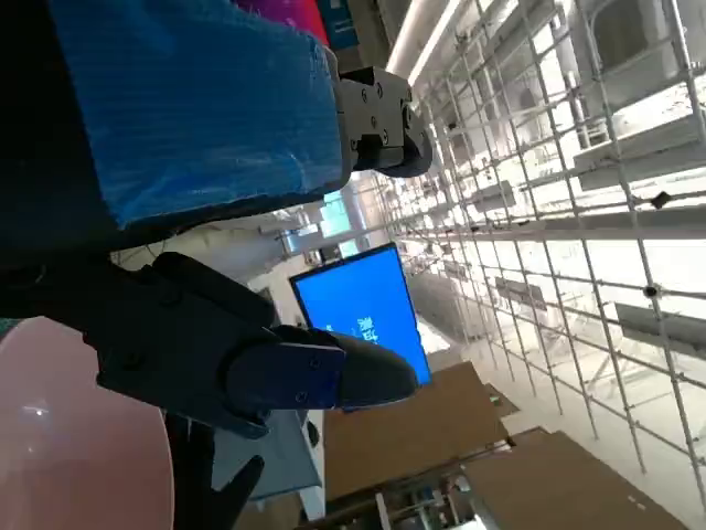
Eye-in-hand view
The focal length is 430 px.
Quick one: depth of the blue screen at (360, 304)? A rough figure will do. 1.5 meters.
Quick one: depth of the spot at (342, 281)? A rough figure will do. 1.4 meters.
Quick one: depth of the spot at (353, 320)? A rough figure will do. 1.5 meters.
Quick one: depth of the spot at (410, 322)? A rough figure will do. 1.5 meters.
